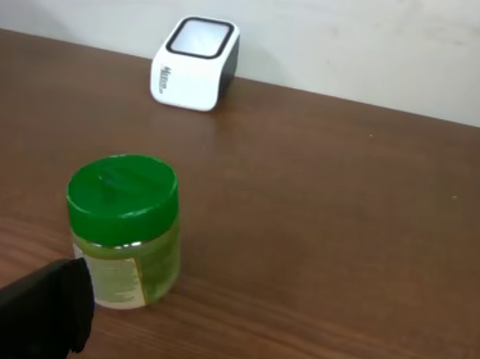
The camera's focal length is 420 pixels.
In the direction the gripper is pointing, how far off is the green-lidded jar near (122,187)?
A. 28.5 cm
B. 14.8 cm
B.
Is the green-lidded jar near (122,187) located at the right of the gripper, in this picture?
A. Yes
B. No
B.
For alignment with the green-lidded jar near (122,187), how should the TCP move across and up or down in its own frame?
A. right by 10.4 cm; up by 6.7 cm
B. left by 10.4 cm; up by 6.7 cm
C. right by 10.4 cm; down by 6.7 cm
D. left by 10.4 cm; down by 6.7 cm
D.
